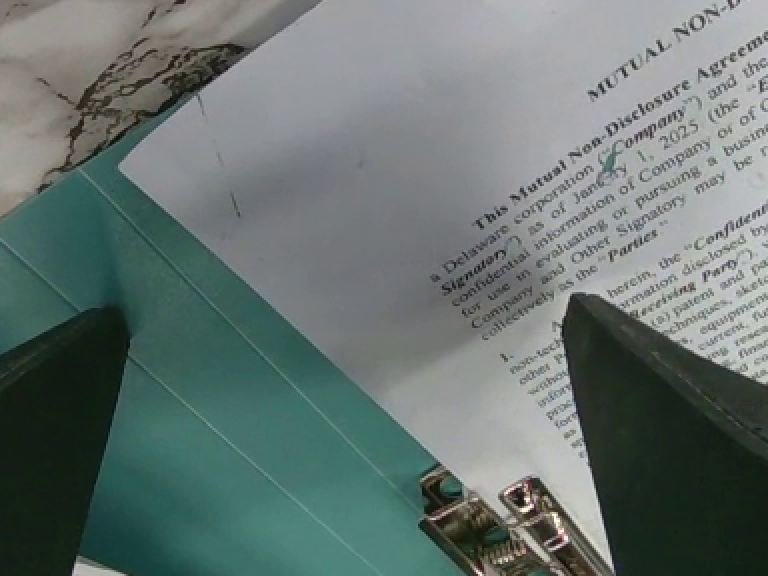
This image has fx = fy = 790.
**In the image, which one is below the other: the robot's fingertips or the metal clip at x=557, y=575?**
In the image, the metal clip at x=557, y=575 is below the robot's fingertips.

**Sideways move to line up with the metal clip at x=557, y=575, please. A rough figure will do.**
My estimate is 5 cm to the right.

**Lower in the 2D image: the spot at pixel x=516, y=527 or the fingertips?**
In the 2D image, the spot at pixel x=516, y=527 appears lower than the fingertips.

